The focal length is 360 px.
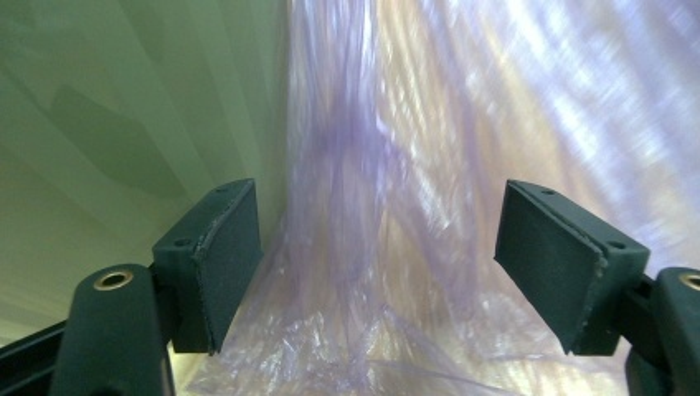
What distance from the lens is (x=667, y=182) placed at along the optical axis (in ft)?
0.610

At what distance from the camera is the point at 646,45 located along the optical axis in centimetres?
24.7

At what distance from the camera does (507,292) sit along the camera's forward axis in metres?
0.151

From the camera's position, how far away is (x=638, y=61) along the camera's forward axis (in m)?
0.238

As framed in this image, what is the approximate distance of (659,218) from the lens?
0.174 meters

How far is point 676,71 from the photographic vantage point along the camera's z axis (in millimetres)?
233

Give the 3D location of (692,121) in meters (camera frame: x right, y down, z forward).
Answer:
(0.201, -0.045, 0.209)

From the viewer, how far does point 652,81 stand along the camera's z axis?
0.749ft

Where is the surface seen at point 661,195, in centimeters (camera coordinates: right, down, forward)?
(15.9, -0.1, 18.2)

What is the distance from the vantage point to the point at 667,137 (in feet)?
0.665

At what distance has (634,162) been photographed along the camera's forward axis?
0.635 ft

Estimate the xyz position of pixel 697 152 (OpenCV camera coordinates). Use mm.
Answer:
(191, -25, 195)
